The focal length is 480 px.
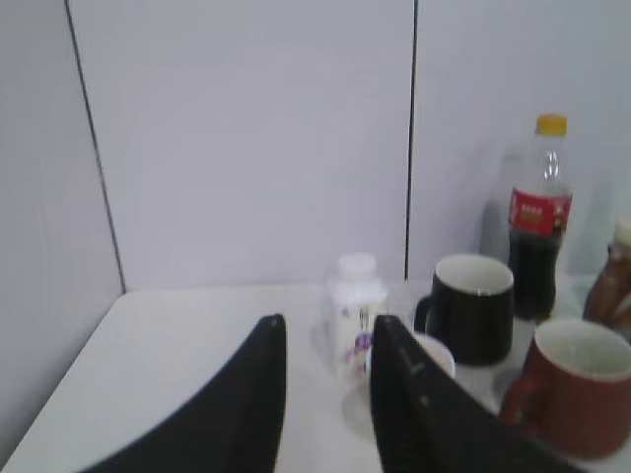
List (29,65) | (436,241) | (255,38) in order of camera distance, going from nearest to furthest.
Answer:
(29,65) < (255,38) < (436,241)

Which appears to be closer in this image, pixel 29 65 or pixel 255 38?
pixel 29 65

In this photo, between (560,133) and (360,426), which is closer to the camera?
(360,426)

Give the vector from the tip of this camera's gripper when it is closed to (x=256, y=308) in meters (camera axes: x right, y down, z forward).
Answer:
(-0.079, 0.084, 0.511)

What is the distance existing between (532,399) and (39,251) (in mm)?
492

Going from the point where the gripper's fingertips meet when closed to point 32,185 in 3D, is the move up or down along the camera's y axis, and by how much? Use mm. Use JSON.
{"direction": "up", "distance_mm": 66}

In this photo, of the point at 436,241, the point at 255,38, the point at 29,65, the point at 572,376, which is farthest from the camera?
the point at 436,241

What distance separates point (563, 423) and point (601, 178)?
1.231 ft

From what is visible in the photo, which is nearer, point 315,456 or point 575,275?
point 315,456

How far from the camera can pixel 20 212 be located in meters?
0.478

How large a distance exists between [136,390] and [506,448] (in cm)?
49.6

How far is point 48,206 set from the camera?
0.523 meters

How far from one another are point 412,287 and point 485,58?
308 mm

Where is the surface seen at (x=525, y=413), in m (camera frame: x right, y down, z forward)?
(0.181, 0.167, 0.422)

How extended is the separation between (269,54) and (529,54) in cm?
31.2

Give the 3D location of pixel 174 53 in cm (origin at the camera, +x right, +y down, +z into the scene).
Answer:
(-16.9, -19.8, 58.2)

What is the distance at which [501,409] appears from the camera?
1.328 feet

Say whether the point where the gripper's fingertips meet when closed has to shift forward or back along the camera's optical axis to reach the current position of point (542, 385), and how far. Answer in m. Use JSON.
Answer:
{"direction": "forward", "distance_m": 0.278}

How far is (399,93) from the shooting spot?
1.968ft

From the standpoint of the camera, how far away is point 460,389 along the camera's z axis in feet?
0.276

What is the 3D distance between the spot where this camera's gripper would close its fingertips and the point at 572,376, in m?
0.344

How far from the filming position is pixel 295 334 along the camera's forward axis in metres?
0.577

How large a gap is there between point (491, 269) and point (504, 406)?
0.589 feet

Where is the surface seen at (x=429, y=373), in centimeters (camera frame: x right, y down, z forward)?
(2.1, 2.8, 8.9)

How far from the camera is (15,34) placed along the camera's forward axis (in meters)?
0.475

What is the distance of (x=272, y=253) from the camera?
2.215 ft

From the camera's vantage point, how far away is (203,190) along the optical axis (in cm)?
64.2
